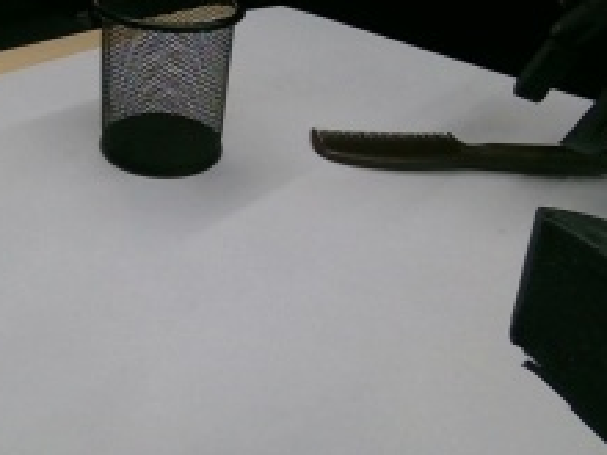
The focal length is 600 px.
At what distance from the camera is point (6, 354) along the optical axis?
237 millimetres

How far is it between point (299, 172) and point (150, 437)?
22.8 cm

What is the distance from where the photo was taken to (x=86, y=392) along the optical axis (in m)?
0.23

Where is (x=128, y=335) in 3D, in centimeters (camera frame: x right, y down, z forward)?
(-7.9, 4.8, 26.0)

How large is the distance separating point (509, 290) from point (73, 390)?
9.04 inches

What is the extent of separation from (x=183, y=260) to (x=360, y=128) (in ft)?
0.72

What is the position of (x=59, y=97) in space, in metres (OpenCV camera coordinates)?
(-0.190, -0.102, 0.442)

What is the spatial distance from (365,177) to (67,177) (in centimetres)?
19.6

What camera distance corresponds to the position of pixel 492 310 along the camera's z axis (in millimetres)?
326

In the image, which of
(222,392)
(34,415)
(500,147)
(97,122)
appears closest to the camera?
(34,415)

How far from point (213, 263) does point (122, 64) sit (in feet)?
0.42

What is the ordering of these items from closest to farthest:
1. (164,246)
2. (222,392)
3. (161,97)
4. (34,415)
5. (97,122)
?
1. (34,415)
2. (222,392)
3. (164,246)
4. (161,97)
5. (97,122)

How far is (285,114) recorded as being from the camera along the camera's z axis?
0.48m

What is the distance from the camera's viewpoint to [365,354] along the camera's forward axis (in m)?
0.28

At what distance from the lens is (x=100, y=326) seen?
261mm

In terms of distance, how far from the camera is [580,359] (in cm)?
9.1

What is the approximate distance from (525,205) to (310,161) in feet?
0.46

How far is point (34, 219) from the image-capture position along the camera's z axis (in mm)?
314

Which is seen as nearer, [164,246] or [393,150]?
[164,246]

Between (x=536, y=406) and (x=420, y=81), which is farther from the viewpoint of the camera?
(x=420, y=81)

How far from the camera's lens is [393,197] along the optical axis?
402 millimetres

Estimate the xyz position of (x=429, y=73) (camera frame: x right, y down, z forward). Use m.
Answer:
(0.116, -0.148, 0.605)

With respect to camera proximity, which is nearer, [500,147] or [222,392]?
[222,392]
